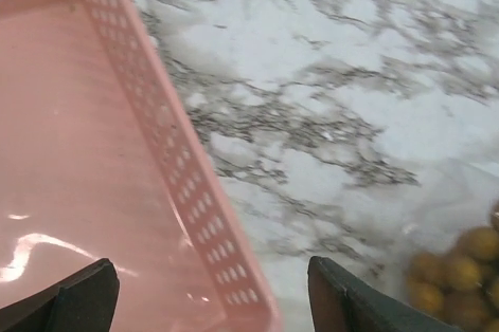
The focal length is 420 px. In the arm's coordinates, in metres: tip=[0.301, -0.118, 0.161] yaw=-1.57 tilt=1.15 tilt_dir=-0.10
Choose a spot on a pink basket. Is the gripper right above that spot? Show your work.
Pink basket: at (29, 48)
Where the gripper would land: (170, 295)
Offset right in the picture ≈ -0.110 m
Offset up in the picture ≈ 0.174 m
Picture right, in the arm's axes = (cos(yaw), sin(yaw)) = (cos(-1.57), sin(-1.57)) = (0.001, -1.000)
Picture up, in the arm's axes = (-sin(yaw), cos(yaw)) = (1.000, 0.001)
Move = offset right · picture right + offset up · picture up = -0.110 · (0.001, -1.000) + 0.174 · (1.000, 0.001) = (0.174, 0.110) m
Goal = tip + move = (0.301, -0.118) + (0.174, 0.110) = (0.475, -0.008) m
Length of the move = √(0.174² + 0.110²) = 0.206 m
Lined up (within 0.02 m)? 0.206 ≥ 0.02, so no
